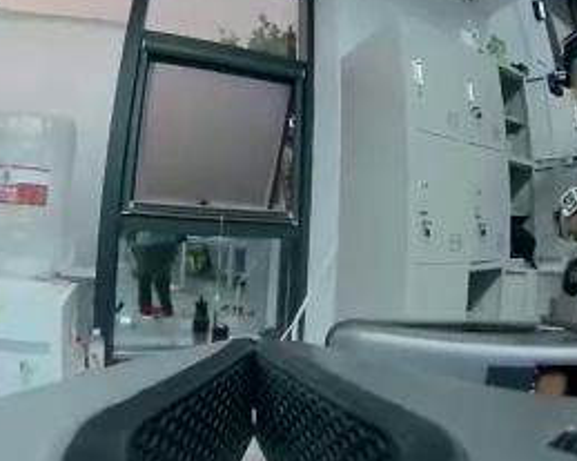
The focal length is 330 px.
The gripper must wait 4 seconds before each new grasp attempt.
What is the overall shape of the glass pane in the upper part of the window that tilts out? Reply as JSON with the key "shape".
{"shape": "rectangular"}

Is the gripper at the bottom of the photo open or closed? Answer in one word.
Closed

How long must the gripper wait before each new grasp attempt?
It must wait 4 seconds before each new attempt.

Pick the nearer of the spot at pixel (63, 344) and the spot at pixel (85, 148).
spot at pixel (63, 344)

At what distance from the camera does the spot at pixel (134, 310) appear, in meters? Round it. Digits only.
1.6

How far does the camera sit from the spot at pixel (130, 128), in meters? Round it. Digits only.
1.3

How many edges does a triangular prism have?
Nine edges

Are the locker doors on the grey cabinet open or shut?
The locker doors are shut.

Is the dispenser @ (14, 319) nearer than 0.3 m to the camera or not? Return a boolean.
False

